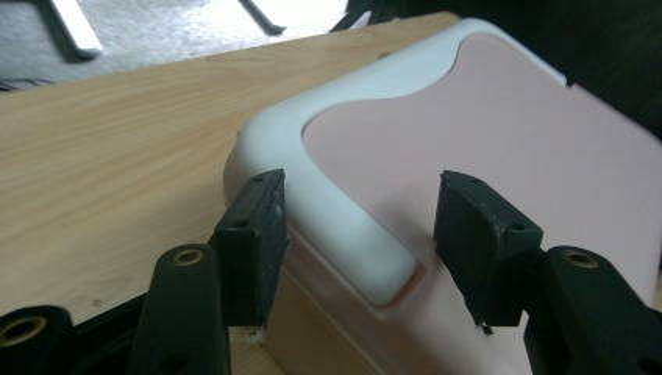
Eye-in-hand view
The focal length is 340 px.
- the depth at pixel 381,194?
- 13.9 centimetres
- What depth would a depth sensor at the camera report for pixel 364,246?
- 11.1 centimetres
- Need depth of pixel 55,108 from the camera.
- 27.9 centimetres
